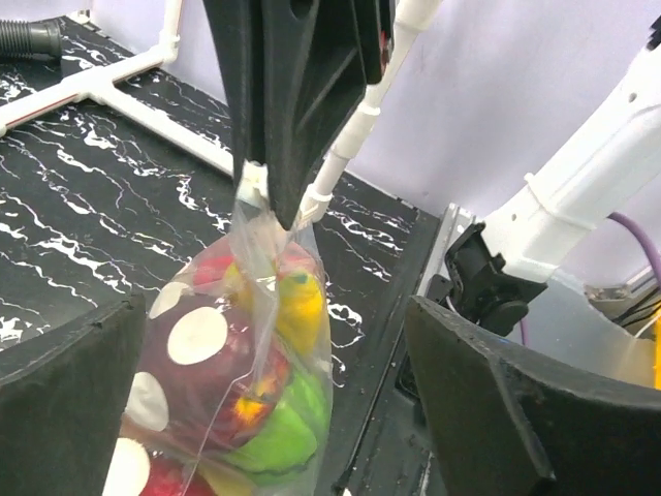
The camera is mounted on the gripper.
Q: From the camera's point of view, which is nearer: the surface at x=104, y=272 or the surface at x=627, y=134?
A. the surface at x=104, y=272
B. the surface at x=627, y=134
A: B. the surface at x=627, y=134
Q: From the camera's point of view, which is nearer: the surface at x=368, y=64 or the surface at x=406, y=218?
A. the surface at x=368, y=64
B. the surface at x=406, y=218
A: A. the surface at x=368, y=64
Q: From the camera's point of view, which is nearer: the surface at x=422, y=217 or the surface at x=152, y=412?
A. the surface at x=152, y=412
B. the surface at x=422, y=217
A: A. the surface at x=152, y=412
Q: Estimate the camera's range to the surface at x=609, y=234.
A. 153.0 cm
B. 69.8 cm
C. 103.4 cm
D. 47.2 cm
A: B. 69.8 cm
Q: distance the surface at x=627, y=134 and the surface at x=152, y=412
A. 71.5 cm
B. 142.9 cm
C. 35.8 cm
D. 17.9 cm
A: C. 35.8 cm
